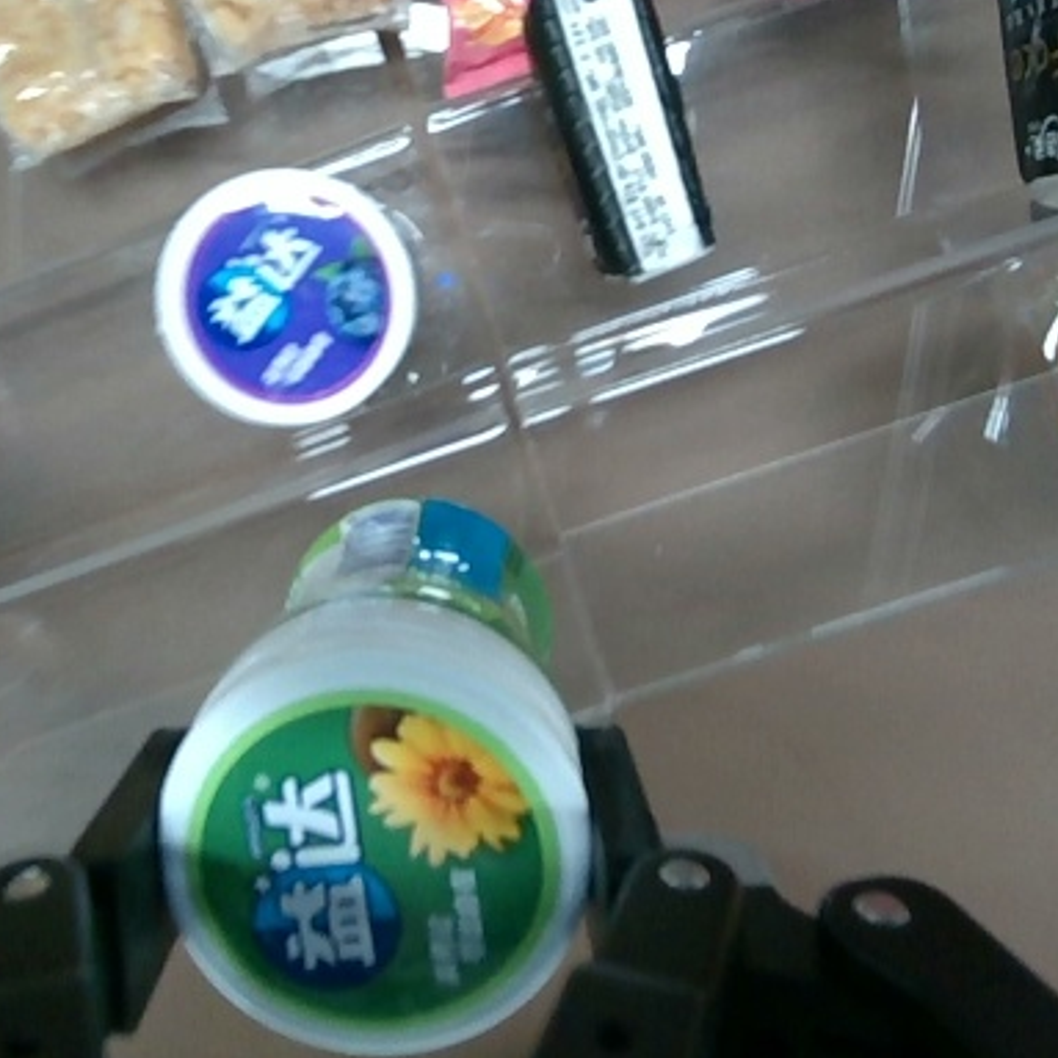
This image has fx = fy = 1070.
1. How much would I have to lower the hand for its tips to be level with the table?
250mm
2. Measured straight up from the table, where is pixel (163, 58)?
55mm
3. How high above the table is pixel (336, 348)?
170mm
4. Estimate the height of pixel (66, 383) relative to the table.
0mm
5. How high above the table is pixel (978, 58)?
0mm
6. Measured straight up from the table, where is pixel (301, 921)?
276mm
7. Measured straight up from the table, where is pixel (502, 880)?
277mm
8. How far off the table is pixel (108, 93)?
50mm
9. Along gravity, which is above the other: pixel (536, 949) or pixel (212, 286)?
pixel (536, 949)
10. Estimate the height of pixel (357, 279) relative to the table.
170mm
